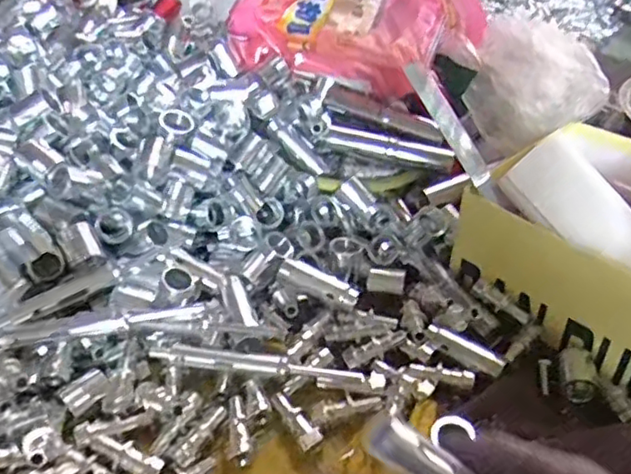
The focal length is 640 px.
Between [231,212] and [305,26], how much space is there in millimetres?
208

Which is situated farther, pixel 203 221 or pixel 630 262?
pixel 203 221

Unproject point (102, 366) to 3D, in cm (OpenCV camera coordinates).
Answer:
(-16.0, 9.8, 48.6)

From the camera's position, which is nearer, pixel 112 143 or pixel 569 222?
pixel 569 222

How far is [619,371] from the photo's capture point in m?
0.489

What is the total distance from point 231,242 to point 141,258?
3.42 inches

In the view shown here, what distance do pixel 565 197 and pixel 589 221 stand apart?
27 mm

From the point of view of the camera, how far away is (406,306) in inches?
21.40

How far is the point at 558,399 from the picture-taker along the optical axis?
48.3cm

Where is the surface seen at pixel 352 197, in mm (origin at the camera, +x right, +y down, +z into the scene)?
(35, -37, 591)

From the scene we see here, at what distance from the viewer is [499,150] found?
61.0 cm

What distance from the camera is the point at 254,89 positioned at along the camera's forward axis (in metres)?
0.615

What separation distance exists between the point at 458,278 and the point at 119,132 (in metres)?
0.330

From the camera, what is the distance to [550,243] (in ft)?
1.549

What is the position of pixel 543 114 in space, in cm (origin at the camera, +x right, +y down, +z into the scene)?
(21.9, -11.8, 60.7)

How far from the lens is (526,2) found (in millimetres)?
1162

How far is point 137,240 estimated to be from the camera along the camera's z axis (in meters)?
0.541

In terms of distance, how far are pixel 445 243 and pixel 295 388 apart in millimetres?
209

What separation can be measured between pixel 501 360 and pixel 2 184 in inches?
16.67

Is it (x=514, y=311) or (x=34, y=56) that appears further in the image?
(x=34, y=56)

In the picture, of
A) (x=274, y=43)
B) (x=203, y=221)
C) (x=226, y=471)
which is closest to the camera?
(x=226, y=471)

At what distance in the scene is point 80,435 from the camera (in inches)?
17.36

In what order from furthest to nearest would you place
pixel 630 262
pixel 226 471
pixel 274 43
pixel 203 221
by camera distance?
pixel 274 43
pixel 203 221
pixel 630 262
pixel 226 471
